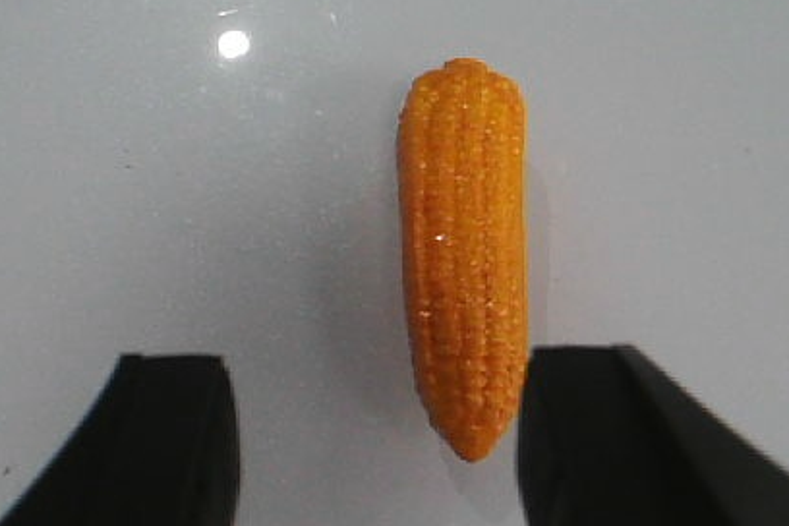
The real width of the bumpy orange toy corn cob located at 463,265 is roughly 4.1 cm.
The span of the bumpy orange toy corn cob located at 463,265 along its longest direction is 13.7 cm.
